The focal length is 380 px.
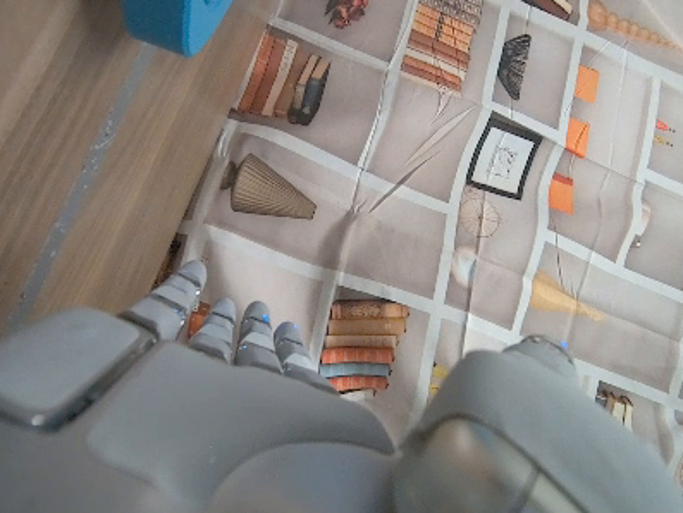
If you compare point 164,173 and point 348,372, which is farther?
point 348,372

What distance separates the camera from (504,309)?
0.593 metres

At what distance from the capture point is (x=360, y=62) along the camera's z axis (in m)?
0.610

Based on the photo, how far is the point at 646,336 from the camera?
677mm

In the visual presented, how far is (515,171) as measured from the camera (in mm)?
656

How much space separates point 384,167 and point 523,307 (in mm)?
287

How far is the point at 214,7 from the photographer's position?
0.695ft

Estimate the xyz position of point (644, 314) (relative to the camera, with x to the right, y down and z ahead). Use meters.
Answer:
(0.492, 0.090, 0.681)

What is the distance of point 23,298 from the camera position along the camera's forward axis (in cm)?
20.9

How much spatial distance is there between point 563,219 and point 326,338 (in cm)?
42.2

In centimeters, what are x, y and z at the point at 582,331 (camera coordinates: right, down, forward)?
(37.7, 11.1, 64.5)

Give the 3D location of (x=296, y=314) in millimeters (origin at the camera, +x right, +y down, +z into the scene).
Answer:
(-65, 75, 531)

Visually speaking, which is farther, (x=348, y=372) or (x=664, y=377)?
(x=664, y=377)

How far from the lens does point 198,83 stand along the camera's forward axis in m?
0.374

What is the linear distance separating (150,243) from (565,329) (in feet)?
2.017

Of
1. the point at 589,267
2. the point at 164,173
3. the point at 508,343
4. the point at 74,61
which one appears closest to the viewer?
the point at 74,61

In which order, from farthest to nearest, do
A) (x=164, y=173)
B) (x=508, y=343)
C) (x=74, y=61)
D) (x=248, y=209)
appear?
(x=508, y=343)
(x=248, y=209)
(x=164, y=173)
(x=74, y=61)

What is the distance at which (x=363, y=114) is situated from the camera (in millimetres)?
591

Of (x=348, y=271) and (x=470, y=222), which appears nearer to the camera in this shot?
(x=348, y=271)

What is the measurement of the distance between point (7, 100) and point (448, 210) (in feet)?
1.797

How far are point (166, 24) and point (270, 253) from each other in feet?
1.192

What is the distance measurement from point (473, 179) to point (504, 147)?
0.241ft

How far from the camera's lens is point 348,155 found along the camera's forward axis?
1.895ft
